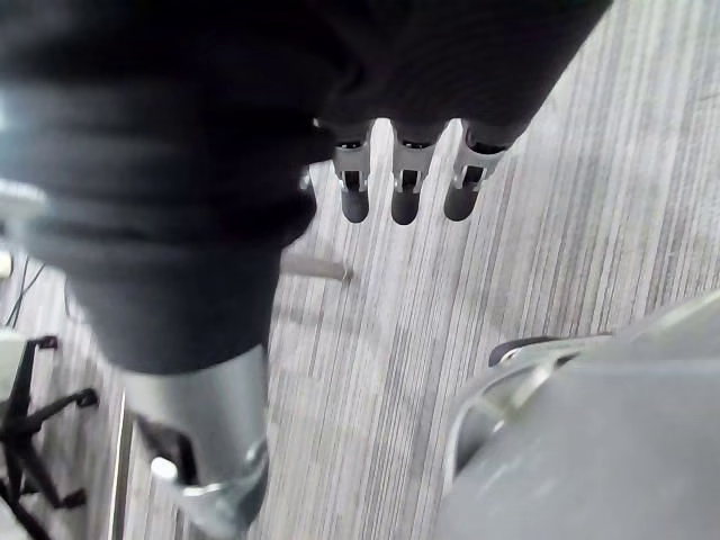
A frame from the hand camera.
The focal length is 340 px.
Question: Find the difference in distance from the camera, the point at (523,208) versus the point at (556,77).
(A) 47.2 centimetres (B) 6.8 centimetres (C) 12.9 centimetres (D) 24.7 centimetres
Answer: A

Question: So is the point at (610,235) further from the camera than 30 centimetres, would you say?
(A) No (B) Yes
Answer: B

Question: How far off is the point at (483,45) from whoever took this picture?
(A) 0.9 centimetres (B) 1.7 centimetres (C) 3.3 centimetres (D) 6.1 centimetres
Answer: D

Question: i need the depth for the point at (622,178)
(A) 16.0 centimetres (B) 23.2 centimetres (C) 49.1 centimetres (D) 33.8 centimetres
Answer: C

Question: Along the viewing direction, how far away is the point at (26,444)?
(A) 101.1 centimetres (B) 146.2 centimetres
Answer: A

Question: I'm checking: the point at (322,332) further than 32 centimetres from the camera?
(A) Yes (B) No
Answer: A

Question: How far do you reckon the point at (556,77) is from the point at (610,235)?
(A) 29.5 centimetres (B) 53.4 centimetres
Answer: B

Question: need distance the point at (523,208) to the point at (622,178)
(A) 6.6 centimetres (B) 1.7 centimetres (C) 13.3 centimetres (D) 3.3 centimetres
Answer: C

